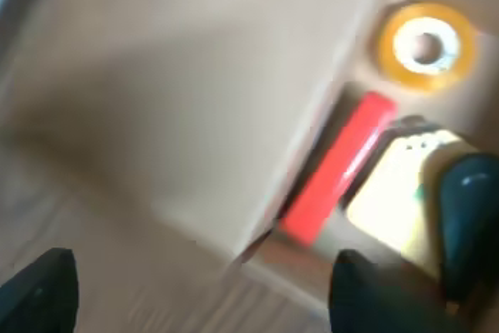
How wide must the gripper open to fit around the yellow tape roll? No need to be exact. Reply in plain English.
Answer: The span of the yellow tape roll from edge to edge is 6 centimeters.
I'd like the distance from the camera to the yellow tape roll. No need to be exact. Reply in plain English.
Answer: The z-distance from the camera to the yellow tape roll is 30 centimeters.
